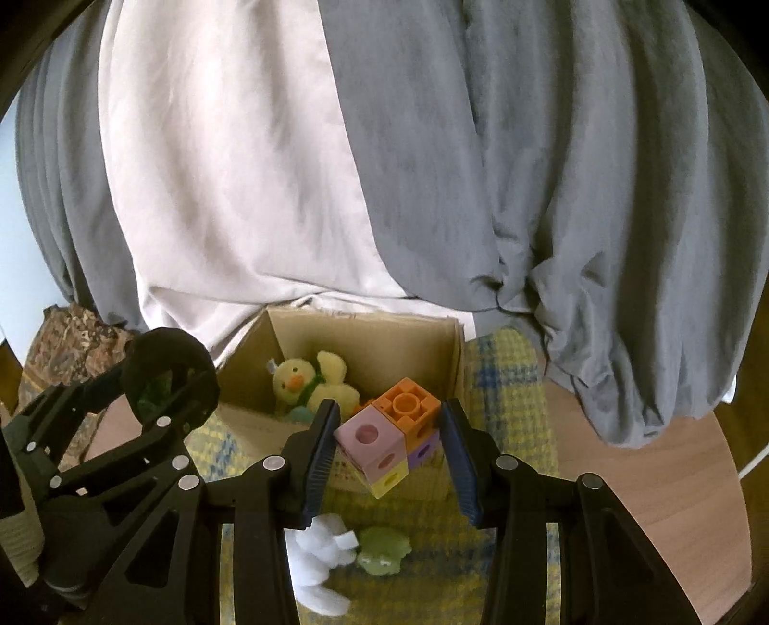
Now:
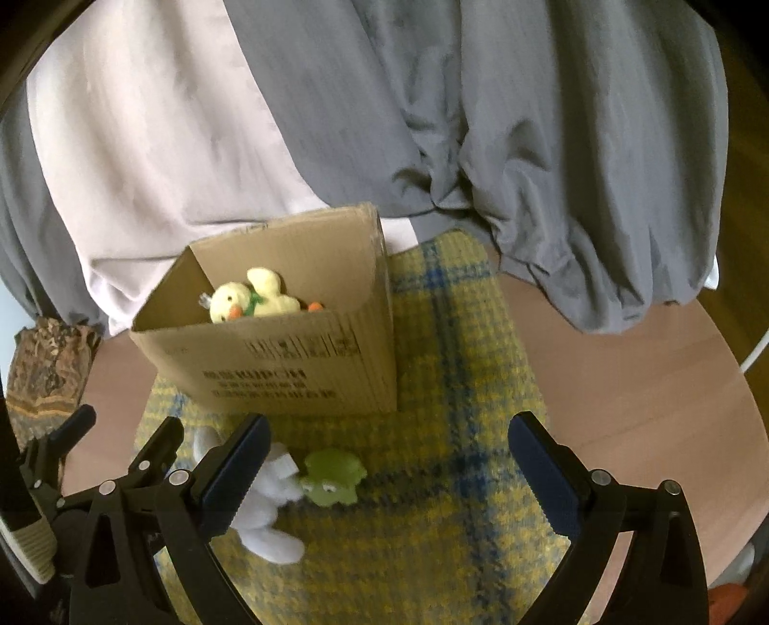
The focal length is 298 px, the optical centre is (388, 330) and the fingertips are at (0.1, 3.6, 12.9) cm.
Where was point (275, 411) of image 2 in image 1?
[333, 485]
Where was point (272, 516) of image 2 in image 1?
[325, 576]
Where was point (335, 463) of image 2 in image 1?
[390, 541]
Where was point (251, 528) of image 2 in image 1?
[305, 585]
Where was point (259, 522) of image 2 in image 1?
[313, 581]
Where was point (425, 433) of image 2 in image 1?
[465, 521]
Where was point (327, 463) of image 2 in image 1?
[382, 540]
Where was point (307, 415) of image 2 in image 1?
[363, 492]
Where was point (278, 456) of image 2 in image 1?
[341, 532]
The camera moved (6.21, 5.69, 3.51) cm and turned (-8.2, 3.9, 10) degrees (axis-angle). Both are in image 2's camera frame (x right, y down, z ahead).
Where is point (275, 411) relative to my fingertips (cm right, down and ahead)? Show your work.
Same point in image 1: (333, 485)
Lens distortion: too large to triangulate
Depth ~ 28.4 cm
Right of the camera ~ -11.8 cm
Down from the camera ~ 8.4 cm
From the fingertips = (right, down, depth) - fingertips = (-11.8, 8.4, 28.4) - (0.1, 3.6, 12.9) = (-11.9, 4.8, 15.5) cm
Between the fingers? no
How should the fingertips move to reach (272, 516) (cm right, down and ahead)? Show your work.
Same point in image 1: (325, 576)
Lens distortion: too large to triangulate
Depth ~ 20.3 cm
Right of the camera ~ -9.9 cm
Down from the camera ~ 15.8 cm
From the fingertips = (right, down, depth) - fingertips = (-9.9, 15.8, 20.3) - (0.1, 3.6, 12.9) = (-10.0, 12.2, 7.4) cm
Between the fingers? no
